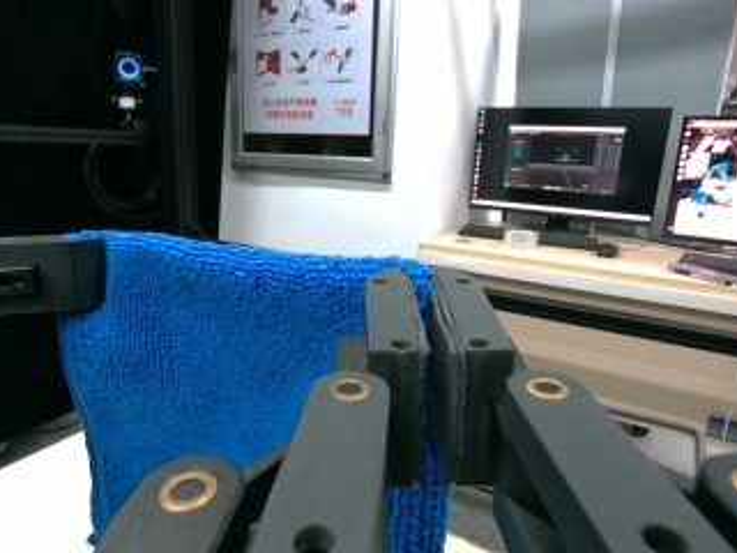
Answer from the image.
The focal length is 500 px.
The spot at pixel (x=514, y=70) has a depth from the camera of 1.92 m.
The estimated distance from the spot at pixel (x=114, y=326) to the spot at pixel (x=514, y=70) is 2.04 m.
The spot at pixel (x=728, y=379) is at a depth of 1.19 m.
